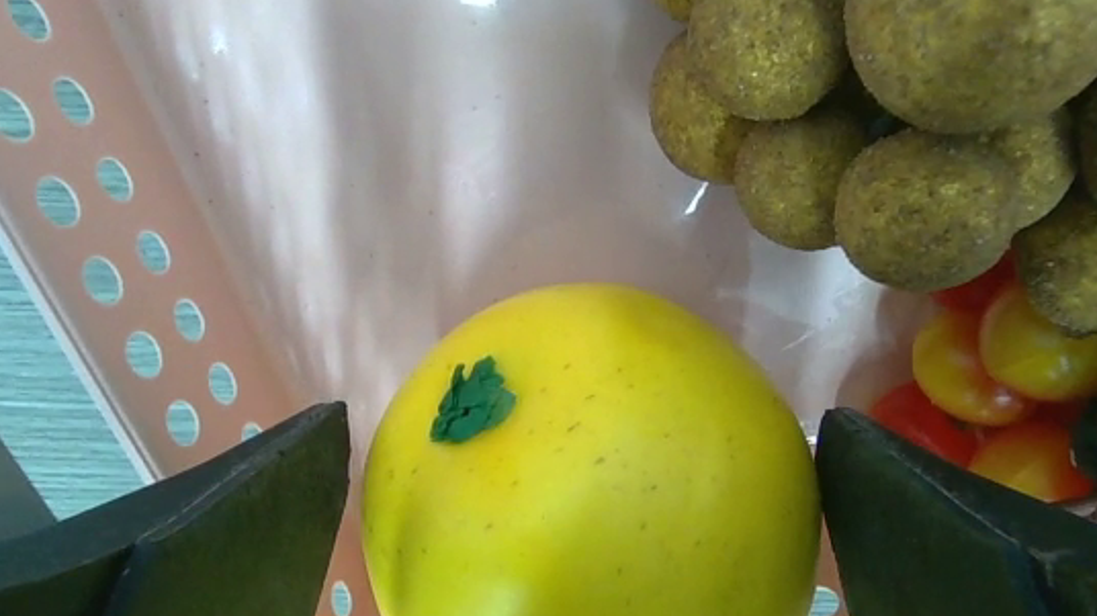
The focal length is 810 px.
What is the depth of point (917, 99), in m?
0.09
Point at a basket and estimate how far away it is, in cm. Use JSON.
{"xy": [299, 89], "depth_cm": 15.8}
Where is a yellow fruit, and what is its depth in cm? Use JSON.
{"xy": [594, 565], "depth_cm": 11.1}
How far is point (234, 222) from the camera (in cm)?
17.0
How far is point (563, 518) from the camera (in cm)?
11.1
